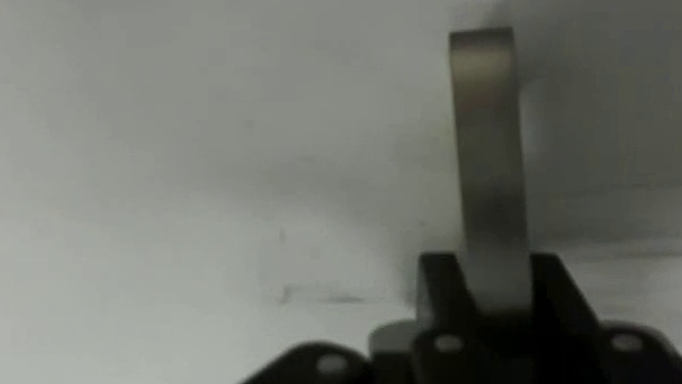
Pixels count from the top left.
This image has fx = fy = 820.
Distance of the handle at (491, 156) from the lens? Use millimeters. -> Approximately 149 mm.
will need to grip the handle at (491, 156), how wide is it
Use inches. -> The handle at (491, 156): about 0.5 in.
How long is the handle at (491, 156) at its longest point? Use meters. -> Looks like 0.051 m.
